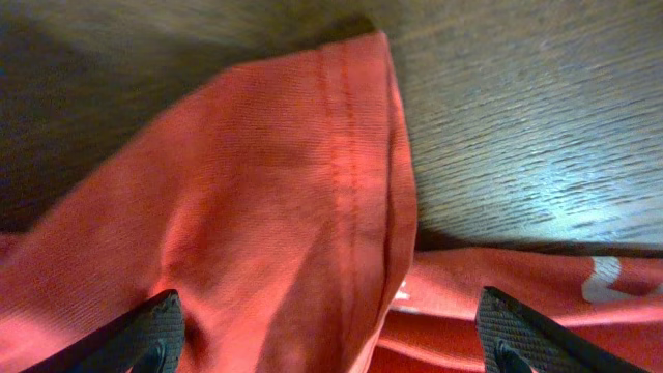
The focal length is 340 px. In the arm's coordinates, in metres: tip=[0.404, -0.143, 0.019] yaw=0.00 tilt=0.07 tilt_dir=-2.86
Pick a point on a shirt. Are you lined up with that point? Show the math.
Shirt: at (300, 207)
Spot straight below the gripper: (332, 274)
Error right in the image ≈ -0.010 m
Error up in the image ≈ 0.022 m
Image right, in the arm's axes = (cos(yaw), sin(yaw)) = (cos(0.00), sin(0.00)) = (1.000, 0.000)
Image up, in the arm's axes = (-sin(yaw), cos(yaw)) = (0.000, 1.000)
Move = error right * image right + error up * image up = -0.010 * (1.000, 0.000) + 0.022 * (0.000, 1.000) = (-0.010, 0.022) m
New position = tip + move = (0.404, -0.143) + (-0.010, 0.022) = (0.394, -0.121) m
Distance to move = sqrt((-0.010)^2 + 0.022^2) = 0.024 m
Lined up (within 0.02 m)? 0.024 >= 0.02, so no
